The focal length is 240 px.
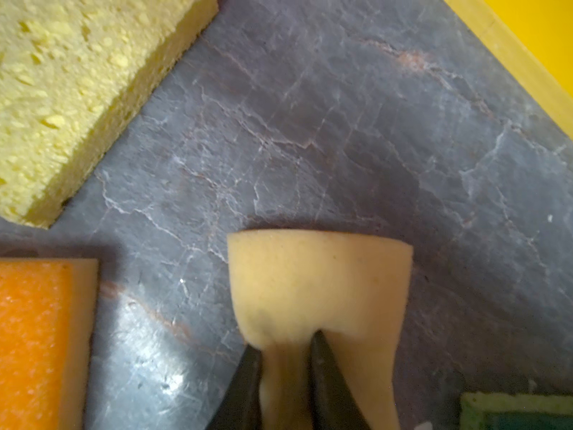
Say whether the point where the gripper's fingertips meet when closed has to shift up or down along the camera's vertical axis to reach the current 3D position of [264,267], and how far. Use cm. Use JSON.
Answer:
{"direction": "up", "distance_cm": 3.0}

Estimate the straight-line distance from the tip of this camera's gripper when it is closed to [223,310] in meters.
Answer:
0.027

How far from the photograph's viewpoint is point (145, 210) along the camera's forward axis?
0.102 m

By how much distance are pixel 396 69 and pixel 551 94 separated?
86 millimetres

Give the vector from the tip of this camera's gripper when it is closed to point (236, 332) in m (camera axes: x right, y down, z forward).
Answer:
(-0.018, -0.002, 0.007)

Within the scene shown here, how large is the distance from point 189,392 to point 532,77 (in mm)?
224

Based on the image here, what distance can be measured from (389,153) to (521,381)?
12.1 centimetres

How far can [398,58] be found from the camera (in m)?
0.127

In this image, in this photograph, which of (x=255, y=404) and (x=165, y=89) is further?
(x=165, y=89)

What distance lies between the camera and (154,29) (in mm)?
94

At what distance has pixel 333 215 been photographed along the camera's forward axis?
4.49 inches

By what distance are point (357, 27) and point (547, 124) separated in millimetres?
120

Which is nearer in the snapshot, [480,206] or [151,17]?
[151,17]

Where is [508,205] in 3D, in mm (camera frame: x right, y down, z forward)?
(117, -5, 129)

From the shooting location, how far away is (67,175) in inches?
3.52

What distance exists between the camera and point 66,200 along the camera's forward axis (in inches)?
3.78

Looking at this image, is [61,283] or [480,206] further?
[480,206]

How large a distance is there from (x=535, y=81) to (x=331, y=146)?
0.121 meters

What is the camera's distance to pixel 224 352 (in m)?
0.101

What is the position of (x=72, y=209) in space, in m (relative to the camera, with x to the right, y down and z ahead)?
(-0.088, -0.002, 0.098)

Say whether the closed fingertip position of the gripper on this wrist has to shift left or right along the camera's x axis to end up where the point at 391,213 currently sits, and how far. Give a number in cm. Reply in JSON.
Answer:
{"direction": "right", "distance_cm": 5.4}

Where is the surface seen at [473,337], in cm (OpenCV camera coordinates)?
(9.0, 5.5, 11.9)

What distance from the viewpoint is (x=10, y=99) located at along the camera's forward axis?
0.277ft

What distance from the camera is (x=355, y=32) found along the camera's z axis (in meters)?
0.125

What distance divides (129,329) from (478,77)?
20.9 centimetres
